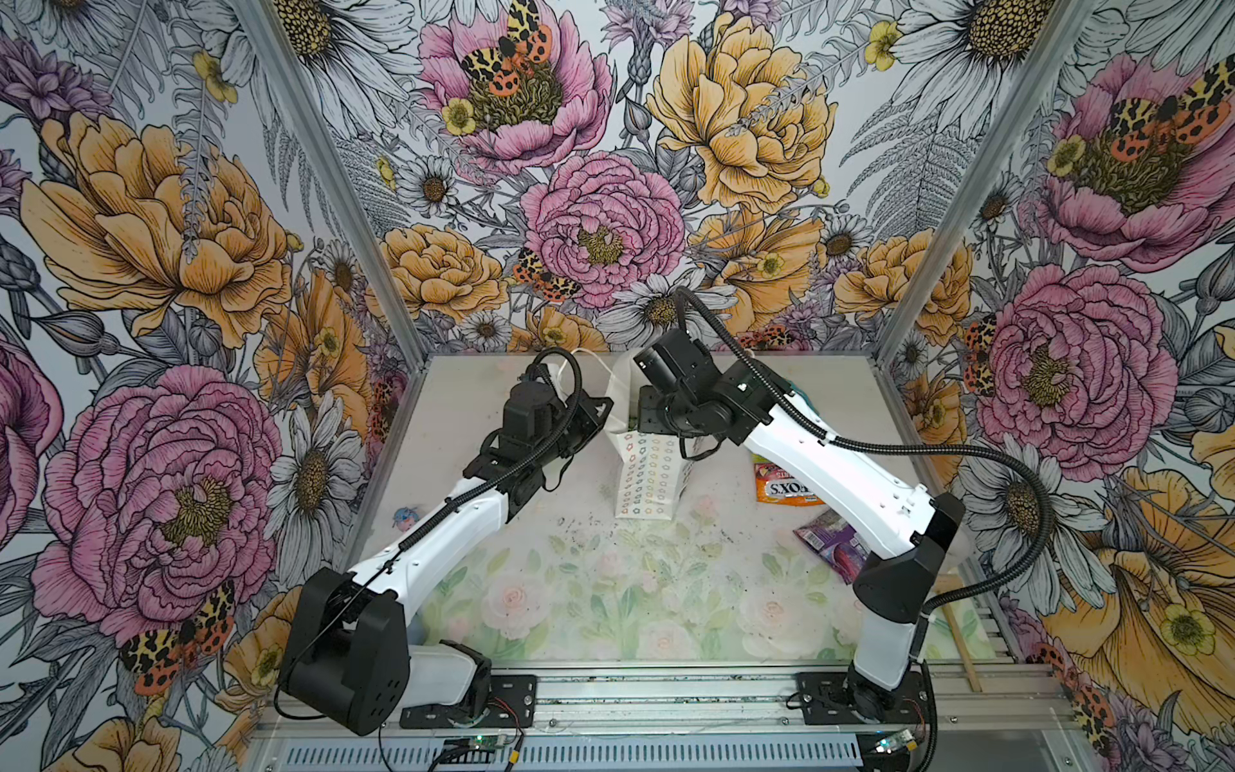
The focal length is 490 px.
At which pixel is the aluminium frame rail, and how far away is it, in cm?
(978, 700), 76.7 cm
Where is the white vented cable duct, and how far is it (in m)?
(696, 753), 0.719 m
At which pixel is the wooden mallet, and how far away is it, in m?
(959, 638), 0.810 m
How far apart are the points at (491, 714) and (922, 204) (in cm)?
119.7
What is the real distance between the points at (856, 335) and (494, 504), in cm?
103.7
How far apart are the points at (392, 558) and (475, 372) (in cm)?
83.1
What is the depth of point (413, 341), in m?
1.21
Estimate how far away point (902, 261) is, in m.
1.08
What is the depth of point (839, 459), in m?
0.48
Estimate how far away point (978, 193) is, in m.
0.93
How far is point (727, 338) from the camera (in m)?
0.48
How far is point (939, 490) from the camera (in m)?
1.05
